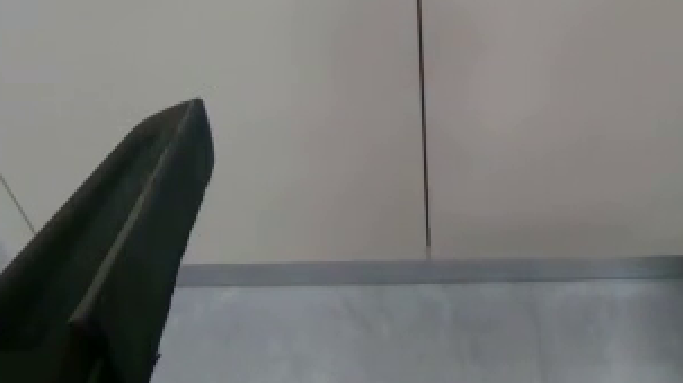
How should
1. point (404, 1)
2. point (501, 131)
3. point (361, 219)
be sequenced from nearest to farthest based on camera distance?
point (404, 1), point (501, 131), point (361, 219)

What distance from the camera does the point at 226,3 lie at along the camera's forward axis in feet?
1.848

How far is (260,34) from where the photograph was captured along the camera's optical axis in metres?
0.581

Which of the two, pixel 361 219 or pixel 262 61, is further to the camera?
pixel 361 219

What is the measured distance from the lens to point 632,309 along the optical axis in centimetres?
81.4

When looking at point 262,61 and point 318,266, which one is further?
point 318,266

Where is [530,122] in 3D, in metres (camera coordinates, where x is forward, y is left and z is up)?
(0.623, -0.164, 0.060)

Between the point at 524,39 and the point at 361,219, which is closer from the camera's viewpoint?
the point at 524,39

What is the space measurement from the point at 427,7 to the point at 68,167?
0.372 metres

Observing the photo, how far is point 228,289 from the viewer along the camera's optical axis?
0.895 meters

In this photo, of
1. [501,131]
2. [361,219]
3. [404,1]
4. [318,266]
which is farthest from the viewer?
[318,266]

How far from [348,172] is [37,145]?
0.279 metres

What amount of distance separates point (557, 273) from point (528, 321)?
0.070 metres

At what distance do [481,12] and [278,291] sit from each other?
18.07 inches

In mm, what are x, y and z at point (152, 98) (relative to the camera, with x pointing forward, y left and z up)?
(637, 158, 79)

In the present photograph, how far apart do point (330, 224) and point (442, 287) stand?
19.6 centimetres

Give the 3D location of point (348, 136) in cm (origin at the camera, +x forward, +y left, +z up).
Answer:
(65.2, -0.6, 4.9)

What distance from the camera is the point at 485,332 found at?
2.683ft

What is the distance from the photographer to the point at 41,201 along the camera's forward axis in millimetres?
748

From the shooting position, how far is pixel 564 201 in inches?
27.22

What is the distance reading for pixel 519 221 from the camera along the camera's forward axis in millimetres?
719

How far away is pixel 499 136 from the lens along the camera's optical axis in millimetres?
637

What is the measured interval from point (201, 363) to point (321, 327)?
133 mm
